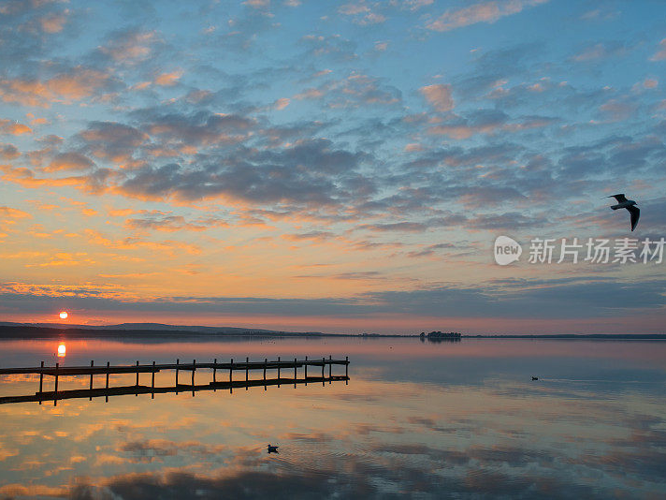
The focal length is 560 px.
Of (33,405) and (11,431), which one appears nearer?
(11,431)

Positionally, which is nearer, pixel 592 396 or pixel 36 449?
pixel 36 449

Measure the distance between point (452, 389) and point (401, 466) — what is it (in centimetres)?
3477

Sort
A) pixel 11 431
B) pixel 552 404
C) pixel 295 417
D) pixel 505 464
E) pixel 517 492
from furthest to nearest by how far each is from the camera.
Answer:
pixel 552 404 > pixel 295 417 > pixel 11 431 > pixel 505 464 > pixel 517 492

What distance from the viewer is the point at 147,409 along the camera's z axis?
41.0 m

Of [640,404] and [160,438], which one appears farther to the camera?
[640,404]

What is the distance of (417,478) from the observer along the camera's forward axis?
79.3 ft

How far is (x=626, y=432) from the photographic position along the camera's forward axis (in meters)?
36.3

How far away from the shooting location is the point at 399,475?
80.8ft

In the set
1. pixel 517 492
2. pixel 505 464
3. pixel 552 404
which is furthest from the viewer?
pixel 552 404

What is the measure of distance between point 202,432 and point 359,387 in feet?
96.5

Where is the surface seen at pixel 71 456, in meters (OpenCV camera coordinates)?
(-12.53, 9.90, 26.93)

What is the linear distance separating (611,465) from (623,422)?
551 inches

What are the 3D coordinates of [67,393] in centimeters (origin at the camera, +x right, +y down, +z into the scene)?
(-2004, 1087, 4245)

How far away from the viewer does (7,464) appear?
2521 cm

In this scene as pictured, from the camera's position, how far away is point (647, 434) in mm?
35664

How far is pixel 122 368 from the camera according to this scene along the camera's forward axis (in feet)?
155

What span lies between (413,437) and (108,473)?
1663 centimetres

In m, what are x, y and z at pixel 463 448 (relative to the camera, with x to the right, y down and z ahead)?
(7.01, 10.65, 30.41)

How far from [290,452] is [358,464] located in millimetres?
3986

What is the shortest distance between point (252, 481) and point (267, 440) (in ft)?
26.6

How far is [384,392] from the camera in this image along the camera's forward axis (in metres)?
54.9

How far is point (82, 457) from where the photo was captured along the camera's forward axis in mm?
26815
